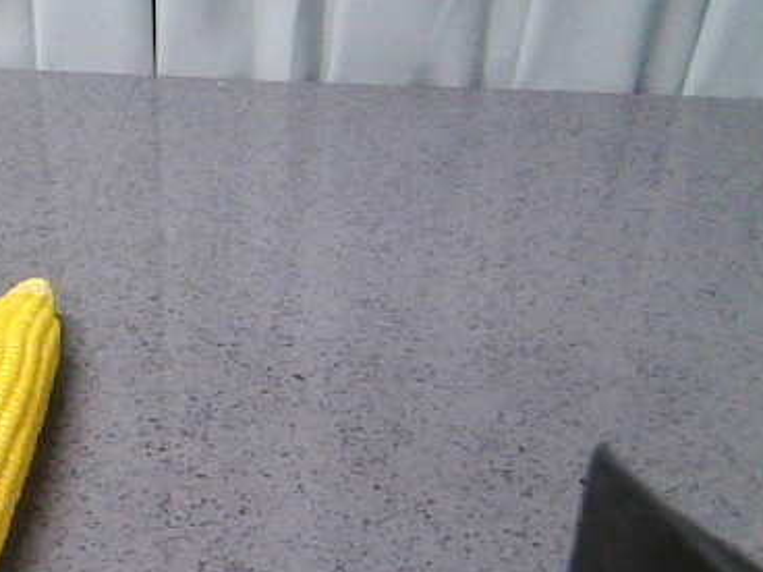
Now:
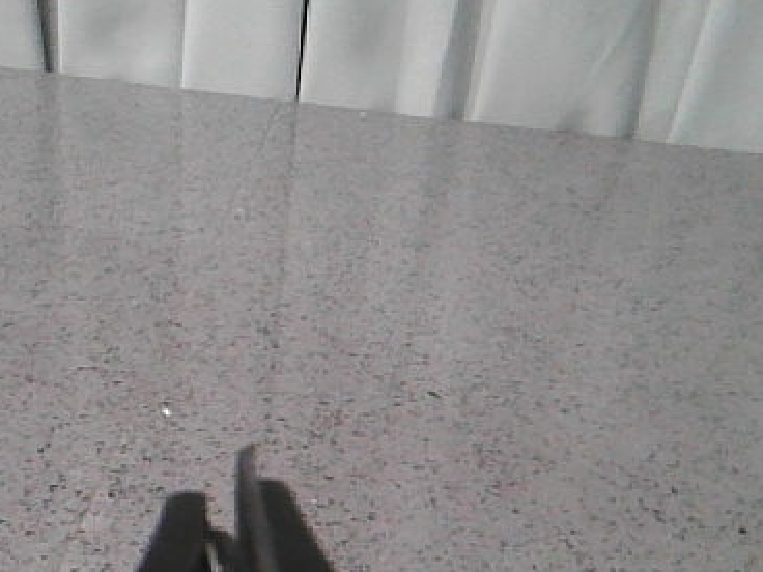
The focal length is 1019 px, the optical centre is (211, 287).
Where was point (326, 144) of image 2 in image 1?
[186, 119]
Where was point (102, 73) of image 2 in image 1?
out of view
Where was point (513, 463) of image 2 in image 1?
[374, 439]
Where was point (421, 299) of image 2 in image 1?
[284, 278]
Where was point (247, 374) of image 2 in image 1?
[118, 376]
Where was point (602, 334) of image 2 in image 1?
[454, 297]
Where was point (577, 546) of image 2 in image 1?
[434, 515]
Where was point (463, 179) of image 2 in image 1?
[321, 145]
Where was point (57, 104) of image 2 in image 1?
out of view
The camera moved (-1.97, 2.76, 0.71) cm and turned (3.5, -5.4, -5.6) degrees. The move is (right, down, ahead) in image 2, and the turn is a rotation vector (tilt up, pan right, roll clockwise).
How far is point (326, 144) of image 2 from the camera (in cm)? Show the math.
In image 1: (186, 119)
Lens distortion: small
With the camera's turn undone = (186, 119) rotated by (-3.5, 5.4, 5.6) degrees = (295, 185)
Shift in y = 185 - 144 = 41 px
Pixels from centre = 185 - 287 = -102 px
Depth = (focal length * move down - pixels from centre * move ahead) / shift = (1019 * 2.76 - (-102) * 0.71) / 41 = (2812.44 - (-72.42)) / 41 = 2884.86 / 41 = 70.4 cm
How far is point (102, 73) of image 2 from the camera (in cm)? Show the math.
In image 1: out of view, so can't triangulate
Depth by eye: about 80.2 cm
